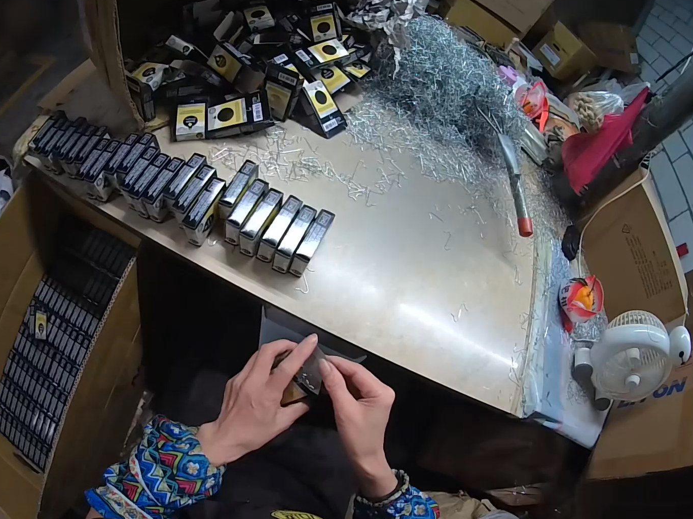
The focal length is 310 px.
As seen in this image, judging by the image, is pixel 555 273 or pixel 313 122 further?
pixel 555 273

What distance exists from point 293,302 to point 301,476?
1.123 feet

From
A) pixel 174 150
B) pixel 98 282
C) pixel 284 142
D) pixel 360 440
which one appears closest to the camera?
pixel 360 440

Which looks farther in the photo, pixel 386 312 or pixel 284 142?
pixel 284 142

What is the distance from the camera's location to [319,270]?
1.325 feet

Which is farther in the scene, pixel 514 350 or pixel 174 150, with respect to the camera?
pixel 514 350

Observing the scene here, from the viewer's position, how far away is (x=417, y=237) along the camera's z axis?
18.87 inches

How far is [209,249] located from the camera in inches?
14.35

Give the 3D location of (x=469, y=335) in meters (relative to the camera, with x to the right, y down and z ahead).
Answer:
(0.193, 0.113, 0.445)

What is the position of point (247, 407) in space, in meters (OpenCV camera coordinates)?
(-0.098, 0.150, 0.278)

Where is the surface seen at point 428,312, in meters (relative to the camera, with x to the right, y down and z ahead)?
(0.119, 0.075, 0.435)

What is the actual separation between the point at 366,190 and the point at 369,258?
0.370 ft

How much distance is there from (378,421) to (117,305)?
0.374 meters

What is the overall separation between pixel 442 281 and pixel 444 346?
0.330 ft

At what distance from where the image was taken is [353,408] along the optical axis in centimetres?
28.0

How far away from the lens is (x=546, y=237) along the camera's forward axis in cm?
60.7

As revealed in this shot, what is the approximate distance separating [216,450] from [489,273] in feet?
1.597

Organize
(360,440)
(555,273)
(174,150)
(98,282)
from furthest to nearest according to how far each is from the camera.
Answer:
(555,273) → (98,282) → (174,150) → (360,440)

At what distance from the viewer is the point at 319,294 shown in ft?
1.289

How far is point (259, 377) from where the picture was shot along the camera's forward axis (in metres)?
0.297

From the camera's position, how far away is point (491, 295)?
0.488 m

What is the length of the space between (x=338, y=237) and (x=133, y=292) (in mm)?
327

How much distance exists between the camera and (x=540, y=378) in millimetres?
465
